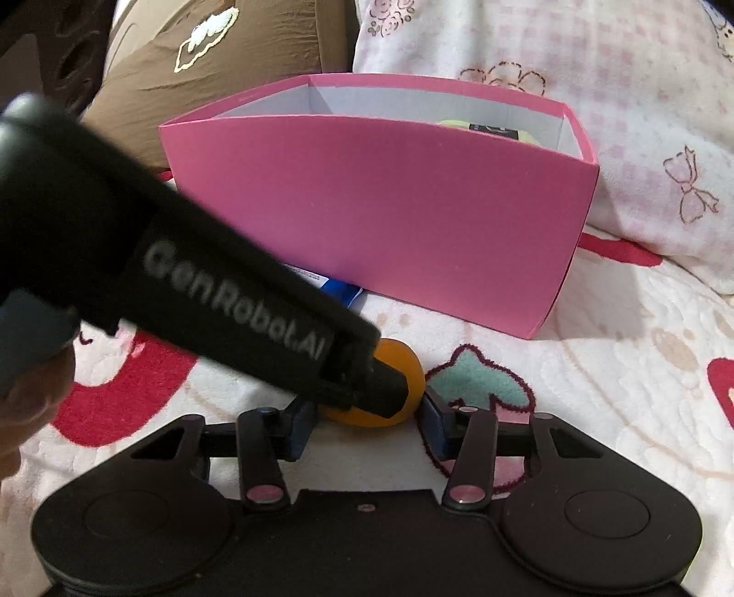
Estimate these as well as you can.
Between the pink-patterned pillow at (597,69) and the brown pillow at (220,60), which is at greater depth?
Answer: brown pillow
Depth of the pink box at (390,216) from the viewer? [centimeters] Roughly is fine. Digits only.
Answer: 17
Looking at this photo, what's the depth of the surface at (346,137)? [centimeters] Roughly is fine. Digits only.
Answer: 15
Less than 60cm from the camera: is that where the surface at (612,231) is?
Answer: Yes
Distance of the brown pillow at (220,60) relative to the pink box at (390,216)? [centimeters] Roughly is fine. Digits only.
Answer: 40
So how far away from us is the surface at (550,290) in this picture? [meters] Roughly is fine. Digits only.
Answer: 0.15
